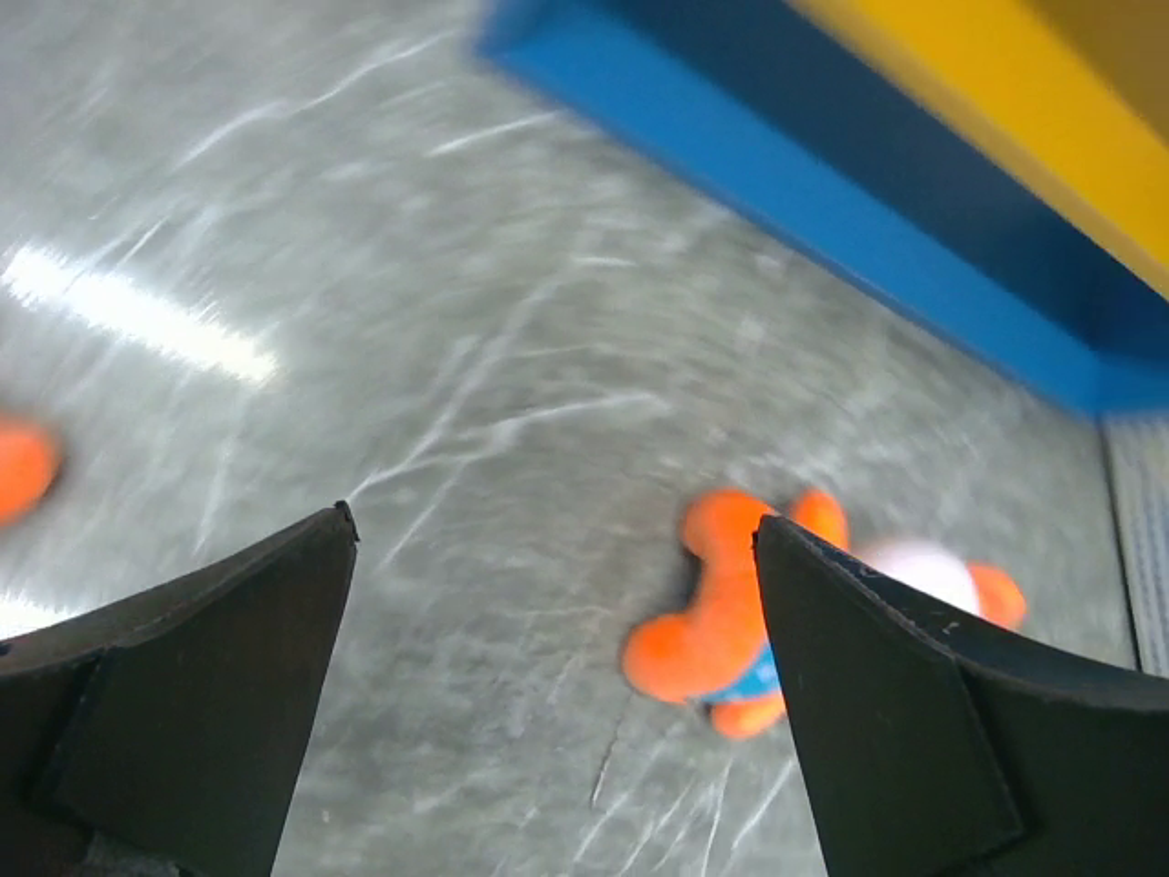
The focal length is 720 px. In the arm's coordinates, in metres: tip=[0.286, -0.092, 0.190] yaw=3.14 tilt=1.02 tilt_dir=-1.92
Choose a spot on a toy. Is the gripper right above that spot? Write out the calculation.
Toy: pixel (704, 653)
Where the gripper would land: (370, 500)
Offset right in the image ≈ 0.133 m
Offset up in the image ≈ -0.067 m
Image right, in the arm's axes = (cos(yaw), sin(yaw)) = (cos(3.14), sin(3.14)) = (-1.000, 0.002)
Image up, in the arm's axes = (-sin(yaw), cos(yaw)) = (-0.002, -1.000)
Move = offset right * image right + offset up * image up = 0.133 * (-1.000, 0.002) + (-0.067) * (-0.002, -1.000) = (-0.133, 0.067) m
Target = tip + move = (0.286, -0.092) + (-0.133, 0.067) = (0.153, -0.025) m
Length of the move = sqrt((-0.133)^2 + 0.067^2) = 0.149 m
Lined up (within 0.02 m)? 0.149 >= 0.02, so no
